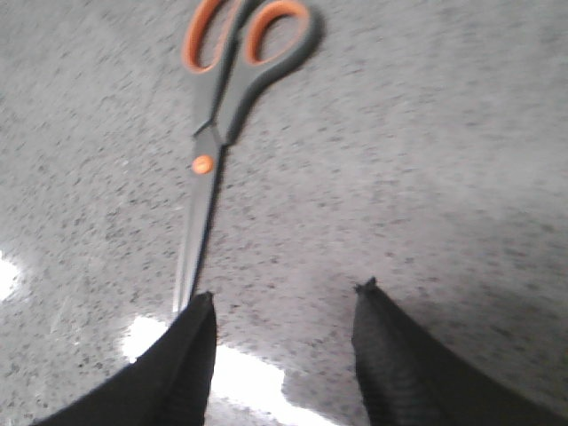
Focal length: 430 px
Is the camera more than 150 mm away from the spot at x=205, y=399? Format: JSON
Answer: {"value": false}
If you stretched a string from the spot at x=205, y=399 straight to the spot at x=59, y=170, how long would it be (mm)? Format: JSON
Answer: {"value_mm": 210}
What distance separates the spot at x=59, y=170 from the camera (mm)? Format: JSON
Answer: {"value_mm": 261}
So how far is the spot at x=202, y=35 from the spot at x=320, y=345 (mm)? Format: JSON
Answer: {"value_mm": 191}
